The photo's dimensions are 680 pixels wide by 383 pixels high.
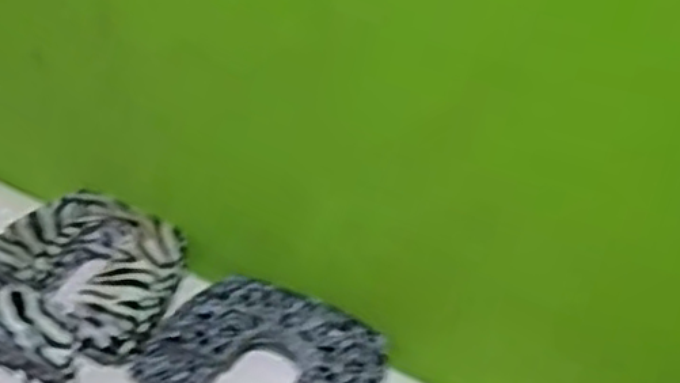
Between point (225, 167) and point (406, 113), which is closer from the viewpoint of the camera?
point (406, 113)

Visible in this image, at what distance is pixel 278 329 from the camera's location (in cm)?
77.9

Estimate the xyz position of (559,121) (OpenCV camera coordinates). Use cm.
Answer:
(13.7, -4.4, 63.3)

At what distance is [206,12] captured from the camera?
72.3 cm

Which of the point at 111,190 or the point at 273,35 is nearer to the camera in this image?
the point at 273,35

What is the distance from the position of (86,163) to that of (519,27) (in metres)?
0.447

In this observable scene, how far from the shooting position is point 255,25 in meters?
0.715

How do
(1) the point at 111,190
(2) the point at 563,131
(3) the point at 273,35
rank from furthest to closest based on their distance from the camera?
(1) the point at 111,190, (3) the point at 273,35, (2) the point at 563,131

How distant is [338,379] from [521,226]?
0.187 meters

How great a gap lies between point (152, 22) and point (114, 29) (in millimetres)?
38

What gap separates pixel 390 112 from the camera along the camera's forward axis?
0.701 m

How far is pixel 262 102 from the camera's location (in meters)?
0.749

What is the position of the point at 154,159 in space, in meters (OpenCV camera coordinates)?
(-0.170, -0.030, 0.829)

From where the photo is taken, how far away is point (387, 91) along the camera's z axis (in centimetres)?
69.4

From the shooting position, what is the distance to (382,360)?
779 mm

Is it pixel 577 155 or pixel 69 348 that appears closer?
pixel 577 155

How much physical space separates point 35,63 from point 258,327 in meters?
0.317

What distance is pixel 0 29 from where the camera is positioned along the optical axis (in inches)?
31.72

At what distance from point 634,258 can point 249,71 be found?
311 mm

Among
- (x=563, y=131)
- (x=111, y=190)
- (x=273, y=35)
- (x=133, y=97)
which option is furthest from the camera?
(x=111, y=190)

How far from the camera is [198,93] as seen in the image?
0.767 m

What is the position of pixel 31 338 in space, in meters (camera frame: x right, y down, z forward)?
(-0.248, 0.119, 0.708)

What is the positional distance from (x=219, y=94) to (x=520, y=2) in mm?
263
